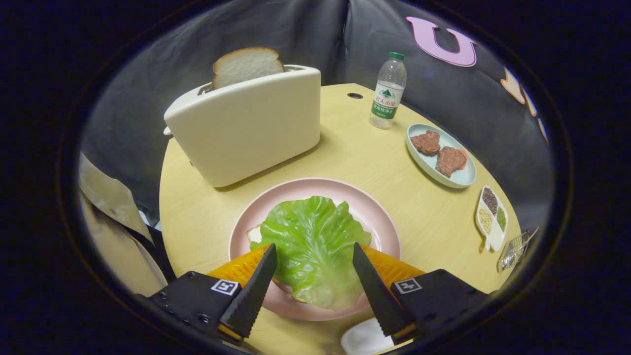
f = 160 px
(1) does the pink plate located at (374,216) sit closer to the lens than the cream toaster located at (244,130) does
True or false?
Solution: False.
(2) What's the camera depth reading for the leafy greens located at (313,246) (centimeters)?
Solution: Around 13.2 centimeters.
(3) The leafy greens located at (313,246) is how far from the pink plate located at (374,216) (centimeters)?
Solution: Around 10.1 centimeters.
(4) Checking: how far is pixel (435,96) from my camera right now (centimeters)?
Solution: Around 38.5 centimeters.
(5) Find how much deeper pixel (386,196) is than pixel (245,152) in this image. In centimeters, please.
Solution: Around 4.4 centimeters.
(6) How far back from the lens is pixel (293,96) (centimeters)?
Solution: Around 16.7 centimeters.
